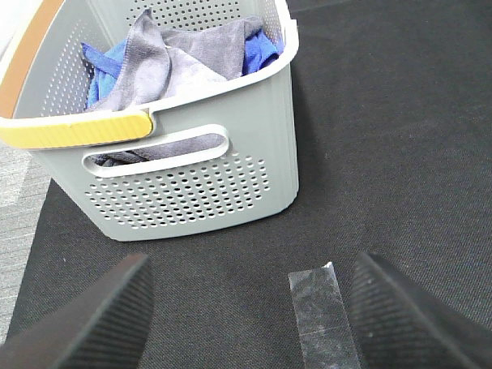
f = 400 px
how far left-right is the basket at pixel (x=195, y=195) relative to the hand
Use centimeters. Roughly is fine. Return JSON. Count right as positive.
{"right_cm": -5}
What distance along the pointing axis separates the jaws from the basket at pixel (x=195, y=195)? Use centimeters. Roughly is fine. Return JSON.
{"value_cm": 25}
